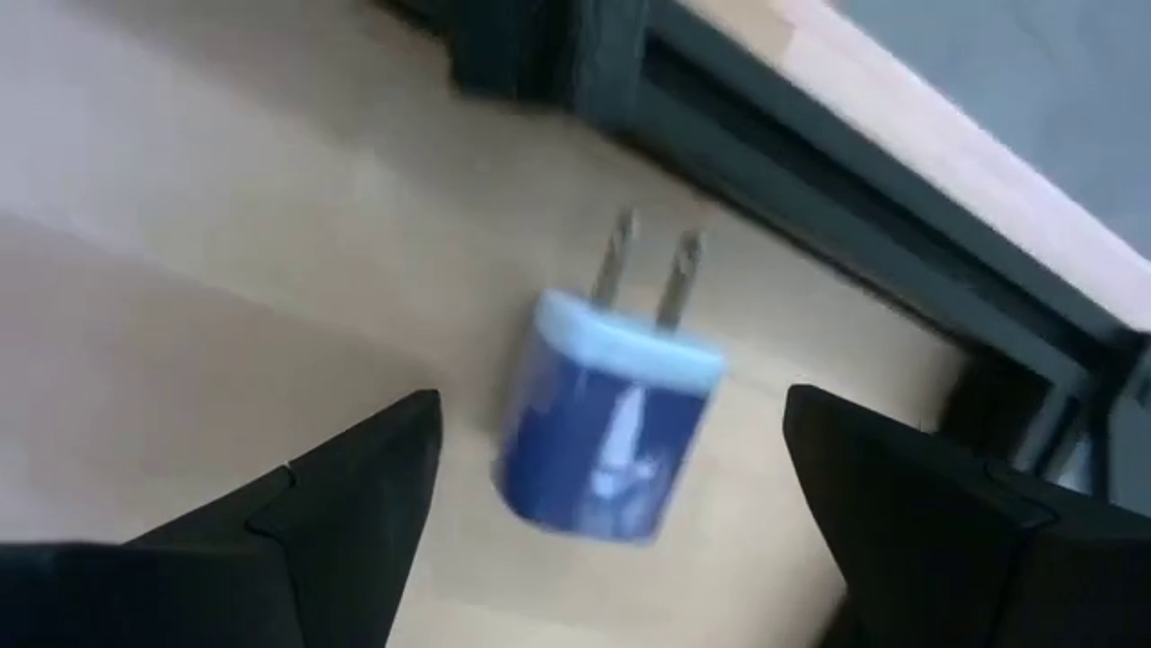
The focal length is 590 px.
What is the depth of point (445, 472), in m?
0.114
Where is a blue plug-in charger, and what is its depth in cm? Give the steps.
Location: (621, 377)
Endpoints: (526, 354), (705, 402)
Apparent span = √((705 - 526)² + (402 - 354)²) = 185 px
Real span ≈ 3.0 cm
Depth = focal length · real span / apparent span = 590 · 3.0 / 185 = 9.6 cm
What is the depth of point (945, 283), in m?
0.115
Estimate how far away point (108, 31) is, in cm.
8.4
